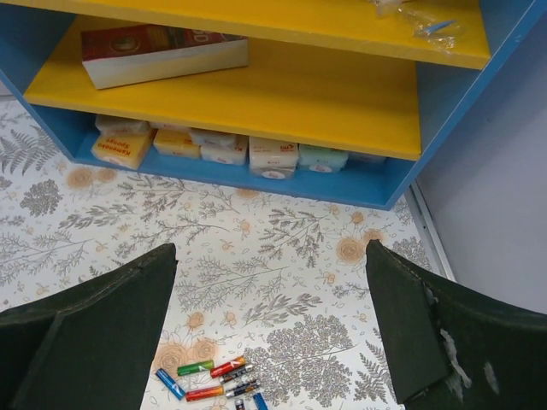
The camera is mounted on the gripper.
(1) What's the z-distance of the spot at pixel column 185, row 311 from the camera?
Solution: It's 17.2in away.
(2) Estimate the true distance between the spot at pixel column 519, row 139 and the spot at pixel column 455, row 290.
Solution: I get 14.5in.
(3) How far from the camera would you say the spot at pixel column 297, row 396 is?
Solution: Depth: 15.7in.
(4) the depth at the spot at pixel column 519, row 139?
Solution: That's 14.5in.
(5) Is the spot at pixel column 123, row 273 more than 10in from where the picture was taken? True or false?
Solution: False.
